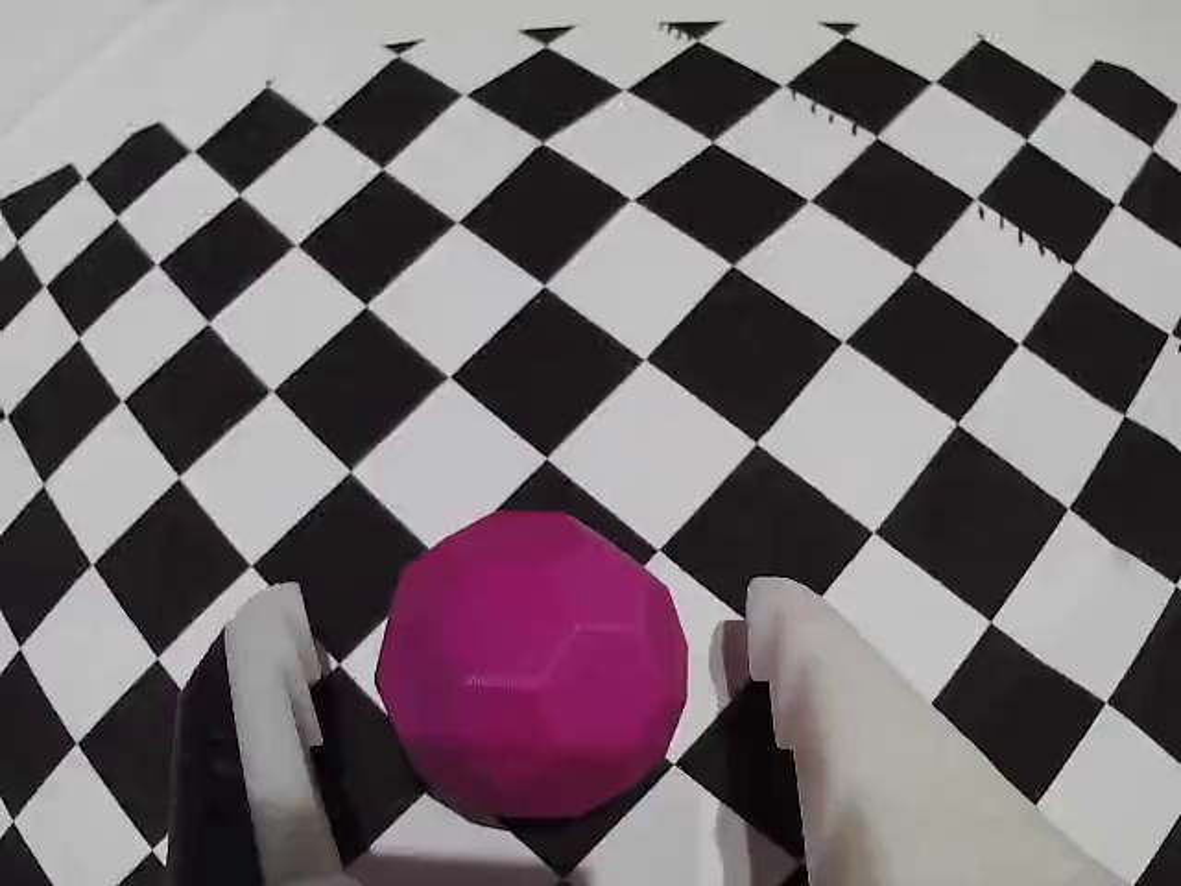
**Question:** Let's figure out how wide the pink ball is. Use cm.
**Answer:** 3.2 cm

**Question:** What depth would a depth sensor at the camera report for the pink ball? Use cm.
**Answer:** 9.2 cm

